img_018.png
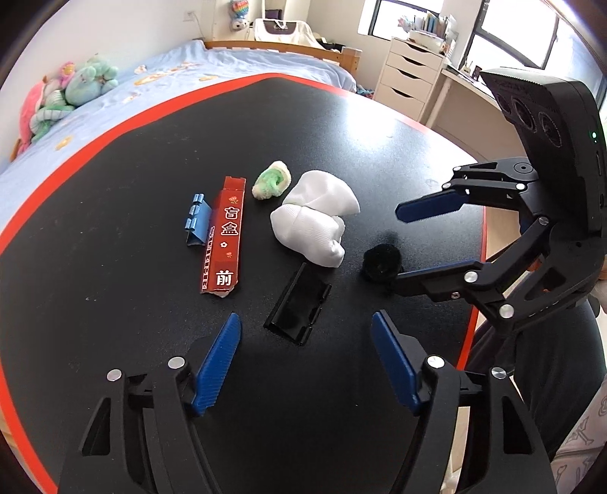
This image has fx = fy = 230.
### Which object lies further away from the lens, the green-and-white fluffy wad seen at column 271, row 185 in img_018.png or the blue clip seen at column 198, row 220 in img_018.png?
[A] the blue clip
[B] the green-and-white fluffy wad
[B] the green-and-white fluffy wad

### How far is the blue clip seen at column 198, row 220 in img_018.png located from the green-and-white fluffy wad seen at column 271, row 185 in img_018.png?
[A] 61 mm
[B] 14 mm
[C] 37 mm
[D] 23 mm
[A] 61 mm

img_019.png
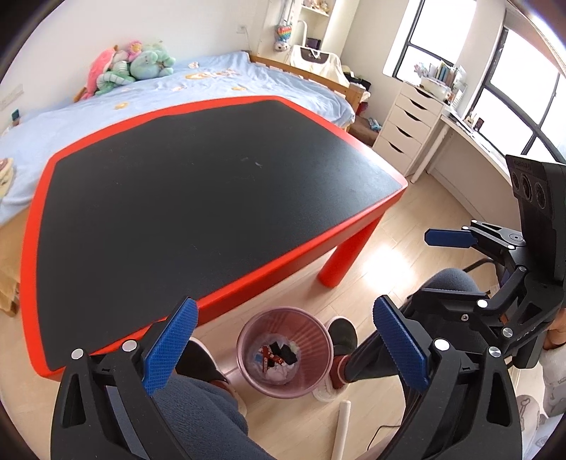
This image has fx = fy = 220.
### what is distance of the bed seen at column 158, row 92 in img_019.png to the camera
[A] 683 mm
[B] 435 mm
[A] 683 mm

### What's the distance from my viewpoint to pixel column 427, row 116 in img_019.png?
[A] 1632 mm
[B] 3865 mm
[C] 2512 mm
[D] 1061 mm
[D] 1061 mm

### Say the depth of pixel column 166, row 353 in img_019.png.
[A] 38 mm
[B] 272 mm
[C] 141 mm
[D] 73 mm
[D] 73 mm

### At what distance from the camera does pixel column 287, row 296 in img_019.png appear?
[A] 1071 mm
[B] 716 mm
[B] 716 mm

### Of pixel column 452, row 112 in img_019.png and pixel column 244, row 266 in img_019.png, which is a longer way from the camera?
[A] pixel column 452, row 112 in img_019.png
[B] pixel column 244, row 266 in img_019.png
[A] pixel column 452, row 112 in img_019.png

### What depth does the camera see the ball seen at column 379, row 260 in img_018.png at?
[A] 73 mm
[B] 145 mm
[B] 145 mm

